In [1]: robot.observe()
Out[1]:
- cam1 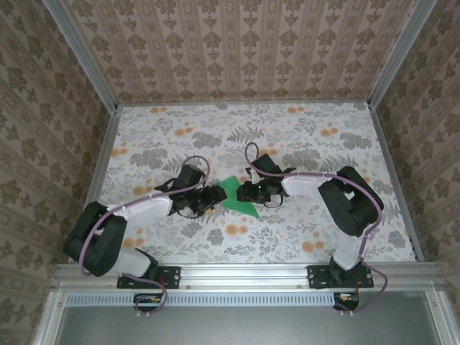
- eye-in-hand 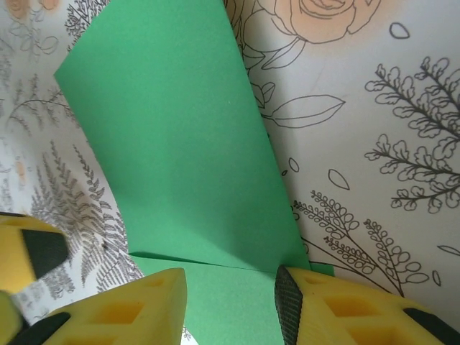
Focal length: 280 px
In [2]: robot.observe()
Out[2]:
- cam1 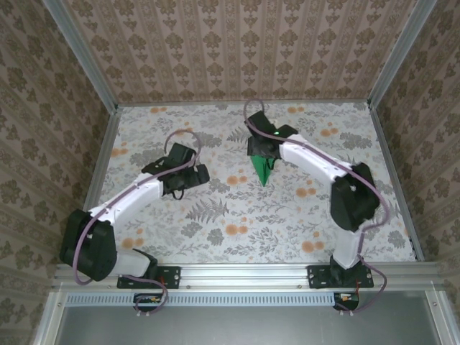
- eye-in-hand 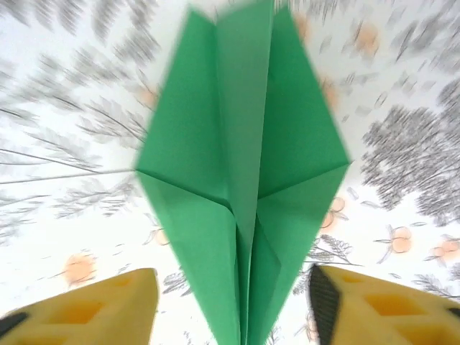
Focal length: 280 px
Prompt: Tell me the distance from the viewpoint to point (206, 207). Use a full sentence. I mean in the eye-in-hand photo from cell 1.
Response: The range from the camera to point (206, 207) is 0.104 m.

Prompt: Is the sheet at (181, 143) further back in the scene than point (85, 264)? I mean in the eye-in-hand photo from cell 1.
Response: nope

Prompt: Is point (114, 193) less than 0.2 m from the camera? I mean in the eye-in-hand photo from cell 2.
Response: yep

